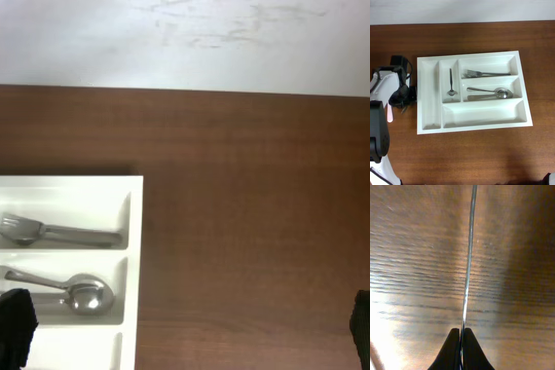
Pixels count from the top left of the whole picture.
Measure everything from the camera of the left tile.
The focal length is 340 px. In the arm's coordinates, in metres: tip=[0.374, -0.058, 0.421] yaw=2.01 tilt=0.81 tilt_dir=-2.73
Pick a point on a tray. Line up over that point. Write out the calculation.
Tray: at (133, 268)
Where the gripper would land: (184, 313)
Offset right in the picture: about -0.073 m
Offset up in the picture: about 0.060 m
Picture right, in the arm's axes = (cos(yaw), sin(yaw)) = (cos(2.01), sin(2.01)) = (-0.425, 0.905)
Picture up, in the arm's axes = (-sin(yaw), cos(yaw)) = (-0.905, -0.425)
Move = offset right * picture right + offset up * picture up = -0.073 * (-0.425, 0.905) + 0.060 * (-0.905, -0.425) = (-0.023, -0.092) m
New position = tip + move = (0.374, -0.058) + (-0.023, -0.092) = (0.351, -0.150) m
Distance to move = sqrt((-0.023)^2 + (-0.092)^2) = 0.095 m
Lined up already (within 0.02 m)? 0.095 >= 0.02, so no
